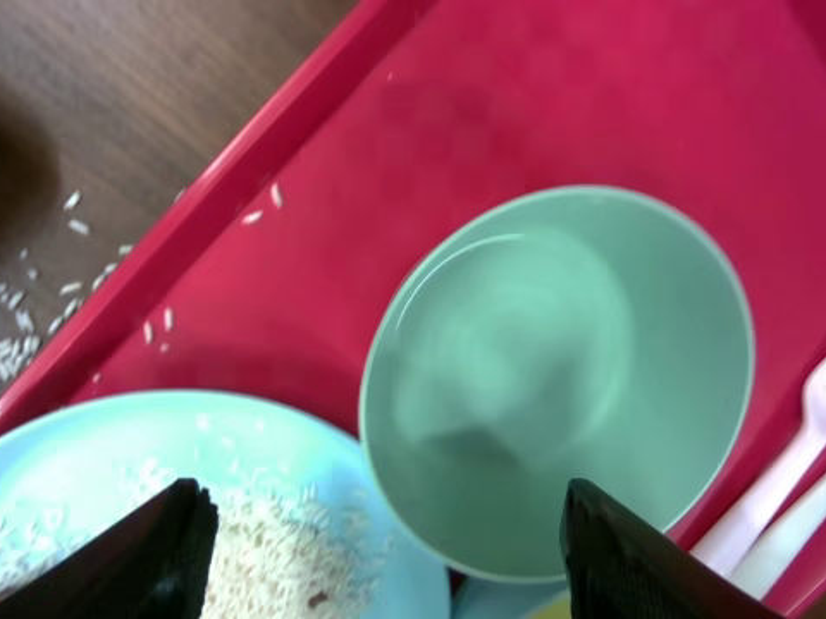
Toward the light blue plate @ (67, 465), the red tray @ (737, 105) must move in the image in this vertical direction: down.
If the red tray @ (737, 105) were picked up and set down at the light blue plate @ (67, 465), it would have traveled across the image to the left.
